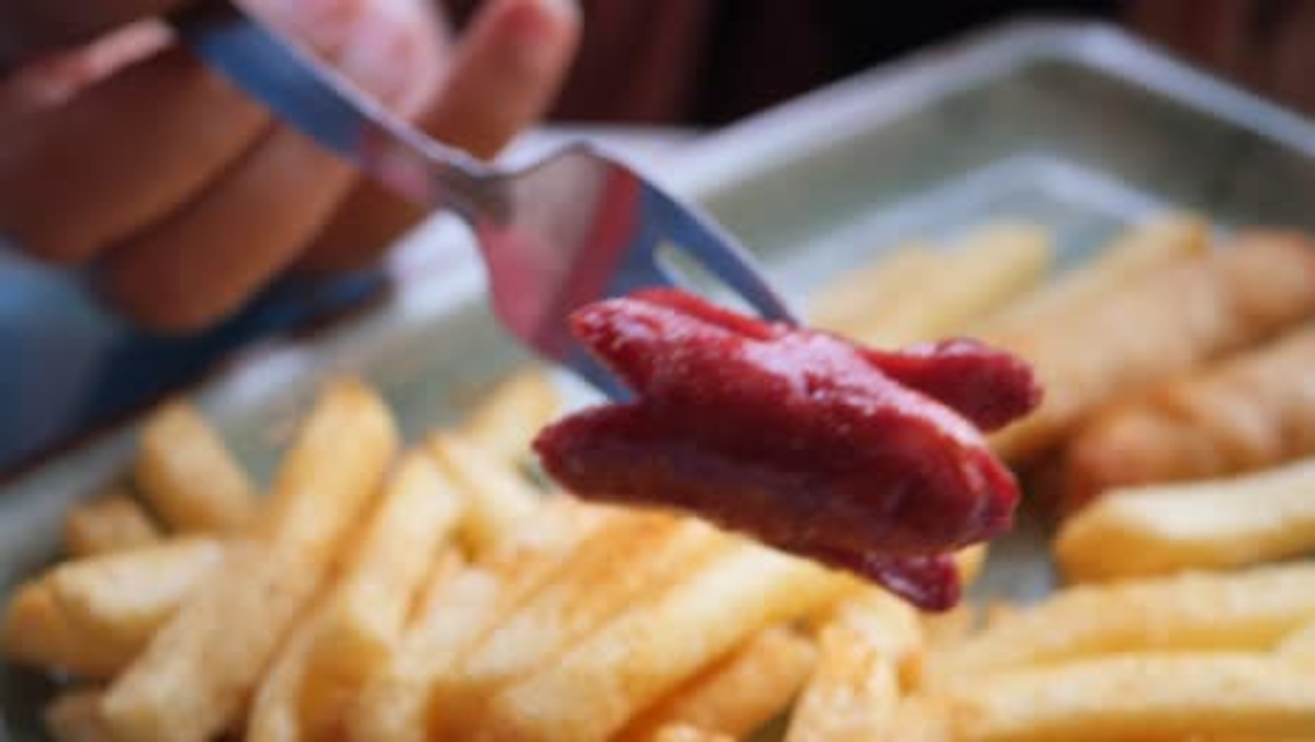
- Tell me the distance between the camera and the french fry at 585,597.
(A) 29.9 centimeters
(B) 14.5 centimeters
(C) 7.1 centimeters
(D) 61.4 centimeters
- A
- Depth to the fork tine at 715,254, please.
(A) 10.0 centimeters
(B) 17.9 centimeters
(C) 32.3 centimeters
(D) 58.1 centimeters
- C
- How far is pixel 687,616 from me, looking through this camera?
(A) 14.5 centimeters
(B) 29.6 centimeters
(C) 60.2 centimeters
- B
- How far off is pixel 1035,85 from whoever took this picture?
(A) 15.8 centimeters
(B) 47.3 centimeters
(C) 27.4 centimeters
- B
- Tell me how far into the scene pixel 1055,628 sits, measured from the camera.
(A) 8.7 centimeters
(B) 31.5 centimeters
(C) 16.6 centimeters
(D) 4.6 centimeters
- B
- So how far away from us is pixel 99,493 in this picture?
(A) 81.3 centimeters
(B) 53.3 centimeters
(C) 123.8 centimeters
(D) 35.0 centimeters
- D
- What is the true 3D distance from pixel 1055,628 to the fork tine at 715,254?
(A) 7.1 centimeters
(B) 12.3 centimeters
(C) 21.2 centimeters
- A
